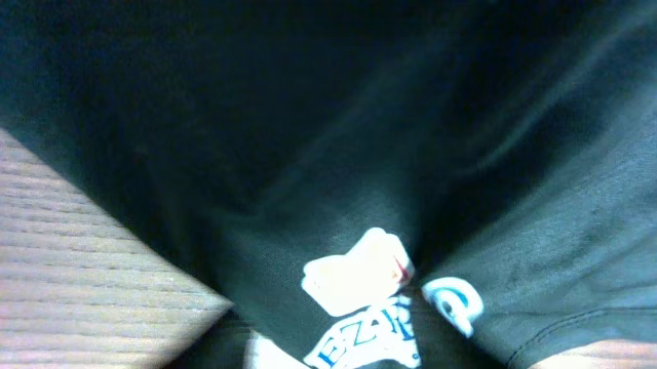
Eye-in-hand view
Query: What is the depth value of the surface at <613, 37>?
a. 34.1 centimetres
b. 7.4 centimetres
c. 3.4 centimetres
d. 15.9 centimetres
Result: b
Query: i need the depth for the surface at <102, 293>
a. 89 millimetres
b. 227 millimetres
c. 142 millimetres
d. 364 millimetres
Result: a
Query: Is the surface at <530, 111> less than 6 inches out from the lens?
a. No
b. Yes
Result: b
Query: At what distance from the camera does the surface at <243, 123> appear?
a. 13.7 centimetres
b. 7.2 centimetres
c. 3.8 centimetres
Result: b
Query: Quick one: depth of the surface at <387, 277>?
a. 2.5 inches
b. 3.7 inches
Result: b
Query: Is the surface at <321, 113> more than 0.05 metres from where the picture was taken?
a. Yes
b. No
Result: a
